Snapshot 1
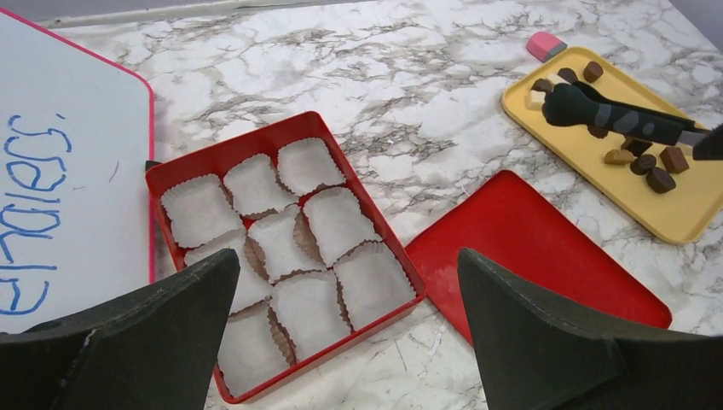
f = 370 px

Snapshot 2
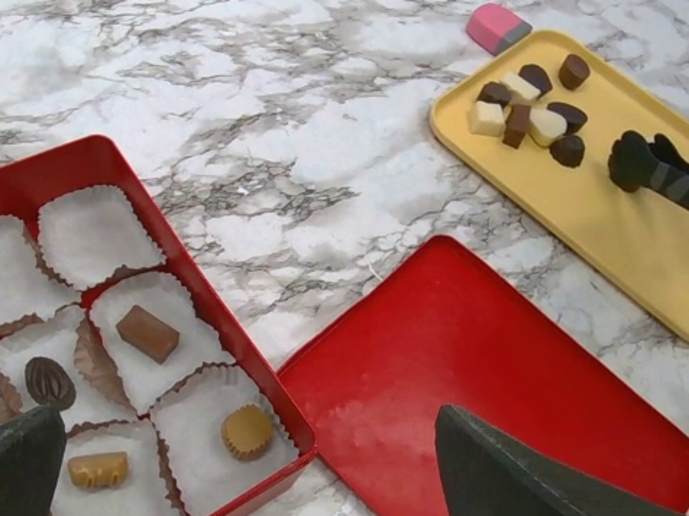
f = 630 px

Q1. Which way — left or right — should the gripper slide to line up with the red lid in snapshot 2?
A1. Right.

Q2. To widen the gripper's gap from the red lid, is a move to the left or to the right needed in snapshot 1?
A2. Left.

